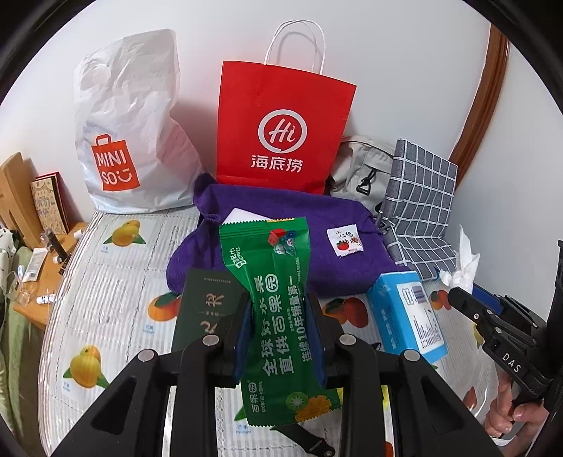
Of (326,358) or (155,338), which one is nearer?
(326,358)

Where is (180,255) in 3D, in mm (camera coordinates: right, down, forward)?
(-133, 14, 275)

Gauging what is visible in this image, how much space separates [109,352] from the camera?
0.19 metres

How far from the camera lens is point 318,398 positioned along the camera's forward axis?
0.09m

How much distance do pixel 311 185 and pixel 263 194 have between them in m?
0.10

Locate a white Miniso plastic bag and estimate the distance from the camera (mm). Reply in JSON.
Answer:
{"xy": [123, 123], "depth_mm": 205}

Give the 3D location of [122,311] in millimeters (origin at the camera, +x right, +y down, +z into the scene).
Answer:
(-219, 94, 236)

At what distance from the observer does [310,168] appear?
0.40 m

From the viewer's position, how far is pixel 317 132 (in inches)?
13.53

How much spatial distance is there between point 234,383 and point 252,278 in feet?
0.20

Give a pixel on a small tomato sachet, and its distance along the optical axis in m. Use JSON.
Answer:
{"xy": [347, 243], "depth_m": 0.388}

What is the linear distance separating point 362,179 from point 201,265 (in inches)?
14.43

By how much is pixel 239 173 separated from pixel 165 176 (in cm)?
14.6

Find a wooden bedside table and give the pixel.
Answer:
(46, 281)

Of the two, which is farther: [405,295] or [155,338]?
[405,295]

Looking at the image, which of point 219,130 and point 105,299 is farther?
point 219,130

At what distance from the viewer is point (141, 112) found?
20.9 centimetres

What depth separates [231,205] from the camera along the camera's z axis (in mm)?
403

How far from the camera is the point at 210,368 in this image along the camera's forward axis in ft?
0.21

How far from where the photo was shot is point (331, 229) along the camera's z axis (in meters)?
0.42
